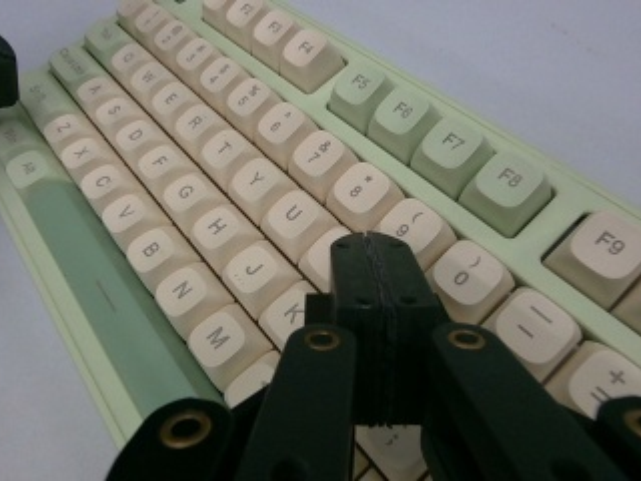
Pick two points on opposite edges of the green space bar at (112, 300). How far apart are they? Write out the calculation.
Actual span ≈ 1.8 cm
Edge pixels: (87, 318), (140, 282)
Span in the image = √((140 - 87)² + (318 - 282)²) = 64 px
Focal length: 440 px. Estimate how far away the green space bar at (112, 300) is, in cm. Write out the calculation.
Distance = focal length × actual span / span in the image = 440 × 1.8 / 64 = 12.4 cm
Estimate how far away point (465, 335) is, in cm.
7.1
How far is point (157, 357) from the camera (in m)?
0.116
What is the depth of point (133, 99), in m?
0.177
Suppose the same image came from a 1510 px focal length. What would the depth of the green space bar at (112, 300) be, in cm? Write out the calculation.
Distance = focal length × actual span / span in the image = 1510 × 1.8 / 64 = 42.5 cm
